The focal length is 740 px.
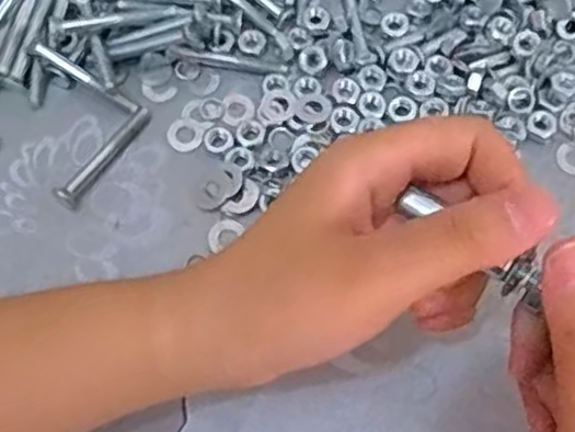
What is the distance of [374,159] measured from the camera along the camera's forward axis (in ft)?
0.72

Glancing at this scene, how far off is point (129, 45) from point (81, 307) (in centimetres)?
15.4

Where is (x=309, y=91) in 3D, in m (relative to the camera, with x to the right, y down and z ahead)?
(0.010, -0.057, 0.340)

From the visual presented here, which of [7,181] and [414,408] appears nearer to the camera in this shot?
[414,408]

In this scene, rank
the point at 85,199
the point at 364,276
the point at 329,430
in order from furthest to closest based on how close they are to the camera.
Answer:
the point at 85,199
the point at 329,430
the point at 364,276

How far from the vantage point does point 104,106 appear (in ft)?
1.11

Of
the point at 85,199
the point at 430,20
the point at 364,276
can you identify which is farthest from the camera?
the point at 430,20

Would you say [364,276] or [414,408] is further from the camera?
[414,408]

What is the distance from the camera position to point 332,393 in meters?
0.29

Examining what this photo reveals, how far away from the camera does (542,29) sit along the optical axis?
34.4 centimetres

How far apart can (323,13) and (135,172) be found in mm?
115

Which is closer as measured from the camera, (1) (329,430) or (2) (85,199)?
(1) (329,430)

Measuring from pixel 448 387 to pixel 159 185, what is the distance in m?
0.15

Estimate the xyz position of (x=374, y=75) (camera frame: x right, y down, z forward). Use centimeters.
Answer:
(4.0, -6.5, 34.3)

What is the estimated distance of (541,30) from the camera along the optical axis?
344 millimetres

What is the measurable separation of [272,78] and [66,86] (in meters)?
0.09

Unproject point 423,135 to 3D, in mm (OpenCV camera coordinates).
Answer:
(41, -24, 224)

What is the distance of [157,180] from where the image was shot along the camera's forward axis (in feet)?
1.07

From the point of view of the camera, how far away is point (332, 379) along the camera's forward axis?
0.950 feet

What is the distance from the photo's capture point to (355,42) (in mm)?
347

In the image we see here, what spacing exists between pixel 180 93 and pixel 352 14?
90 millimetres

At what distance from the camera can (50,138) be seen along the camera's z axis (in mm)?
335

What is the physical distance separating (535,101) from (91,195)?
0.20m
